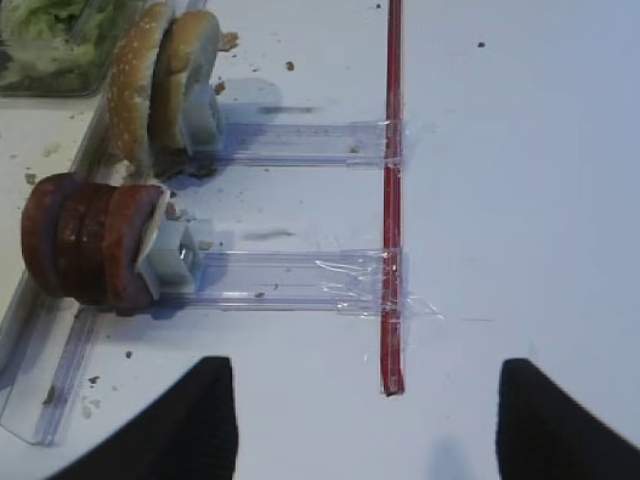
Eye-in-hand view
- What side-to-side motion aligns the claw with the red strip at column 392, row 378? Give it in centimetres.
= right 1.4
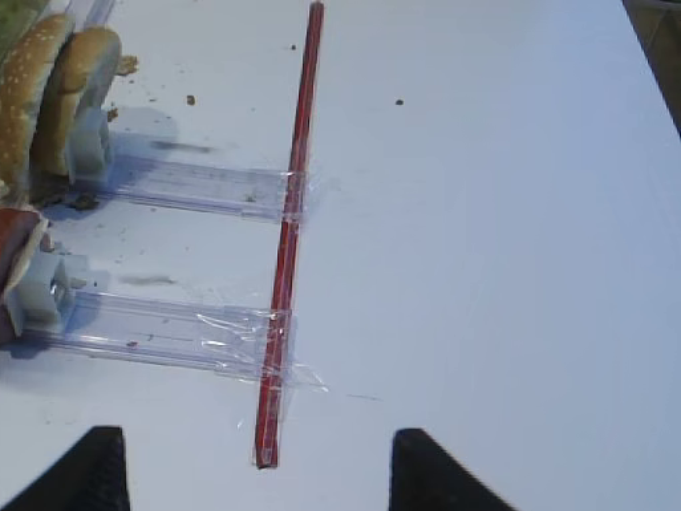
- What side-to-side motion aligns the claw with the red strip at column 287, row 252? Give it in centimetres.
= right 1.8
